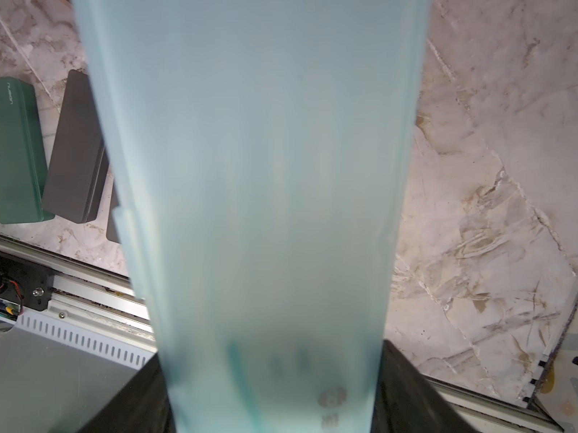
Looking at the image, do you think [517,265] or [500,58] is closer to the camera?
[500,58]

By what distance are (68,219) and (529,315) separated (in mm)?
687

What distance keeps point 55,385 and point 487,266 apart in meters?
0.72

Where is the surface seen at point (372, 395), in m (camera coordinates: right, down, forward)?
(0.026, 0.053, 0.078)

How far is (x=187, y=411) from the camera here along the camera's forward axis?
0.225 ft

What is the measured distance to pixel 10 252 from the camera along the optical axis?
384 millimetres

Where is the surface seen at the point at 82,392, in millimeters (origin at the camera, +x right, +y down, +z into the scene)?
(-359, 286, 408)

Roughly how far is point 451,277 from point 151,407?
1.324ft

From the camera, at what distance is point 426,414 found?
65 millimetres

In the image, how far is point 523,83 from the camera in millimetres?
328

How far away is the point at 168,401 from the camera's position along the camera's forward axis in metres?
0.07

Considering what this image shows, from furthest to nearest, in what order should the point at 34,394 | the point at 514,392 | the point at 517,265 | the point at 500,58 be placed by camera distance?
the point at 34,394 → the point at 514,392 → the point at 517,265 → the point at 500,58

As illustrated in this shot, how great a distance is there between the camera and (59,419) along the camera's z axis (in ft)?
1.36

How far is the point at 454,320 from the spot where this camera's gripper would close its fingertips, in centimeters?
38.1

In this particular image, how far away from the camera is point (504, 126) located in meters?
0.34

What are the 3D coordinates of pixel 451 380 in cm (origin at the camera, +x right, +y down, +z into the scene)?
(24.7, 23.3, 38.2)

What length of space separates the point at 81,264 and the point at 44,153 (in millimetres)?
172

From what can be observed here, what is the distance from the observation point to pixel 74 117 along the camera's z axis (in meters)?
0.33

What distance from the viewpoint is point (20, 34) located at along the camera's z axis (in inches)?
13.53

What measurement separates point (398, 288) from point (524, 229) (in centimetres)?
18.5

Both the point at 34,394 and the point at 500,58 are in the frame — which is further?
the point at 34,394

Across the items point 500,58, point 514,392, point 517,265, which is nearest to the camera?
point 500,58

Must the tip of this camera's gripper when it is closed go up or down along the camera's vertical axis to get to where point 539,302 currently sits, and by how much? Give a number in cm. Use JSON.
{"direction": "down", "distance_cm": 6.5}

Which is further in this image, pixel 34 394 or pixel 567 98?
pixel 34 394

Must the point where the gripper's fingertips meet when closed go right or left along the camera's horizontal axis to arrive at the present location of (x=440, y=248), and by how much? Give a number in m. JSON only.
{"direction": "right", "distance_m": 0.220}

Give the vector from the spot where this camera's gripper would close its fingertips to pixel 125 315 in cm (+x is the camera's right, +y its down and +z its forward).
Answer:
(-26.9, 10.4, 29.9)

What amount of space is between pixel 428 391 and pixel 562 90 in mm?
451
